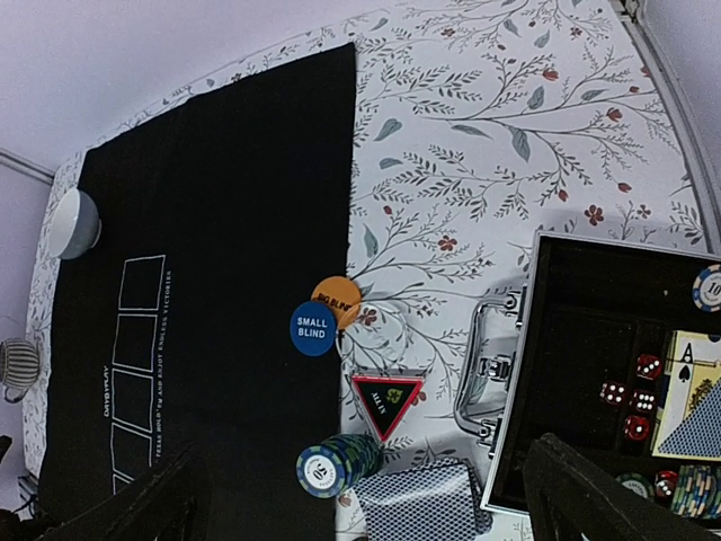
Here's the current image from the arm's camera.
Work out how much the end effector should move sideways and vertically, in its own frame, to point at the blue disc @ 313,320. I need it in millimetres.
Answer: left by 43mm, down by 97mm
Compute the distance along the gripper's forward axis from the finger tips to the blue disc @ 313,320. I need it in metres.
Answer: 0.222m
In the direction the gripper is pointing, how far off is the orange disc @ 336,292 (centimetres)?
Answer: 23.5cm
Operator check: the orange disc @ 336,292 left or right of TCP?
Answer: left
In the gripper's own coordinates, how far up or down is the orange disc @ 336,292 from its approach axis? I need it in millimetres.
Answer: down by 75mm
